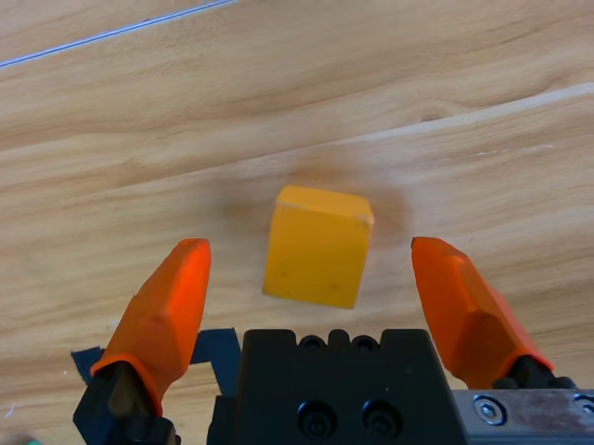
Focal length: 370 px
Need the camera-distance difference: the surface at (92, 348) minus the surface at (536, 157).
A) 1 cm B) 5 cm C) 11 cm D) 2 cm
B
Need the camera-distance difference: the surface at (540, 350) minus the surface at (392, 108).
A) 2 cm B) 1 cm C) 3 cm
C
For the log: distance between the surface at (418, 400) and the surface at (392, 108)?
A) 13 cm B) 4 cm C) 7 cm
A
For this image, determine the depth of the surface at (19, 58).
A) 47 cm B) 28 cm C) 10 cm D) 17 cm
D
Relative to the surface at (418, 400), how far back does the surface at (277, 320) sit?
A) 5 cm B) 8 cm C) 21 cm D) 13 cm
D
Distance of the surface at (19, 58) relative to the surface at (92, 348)?
A) 2 cm B) 3 cm C) 16 cm D) 7 cm
C
The surface at (277, 320) and the surface at (536, 157): distance?
A) 32 cm B) 15 cm
B
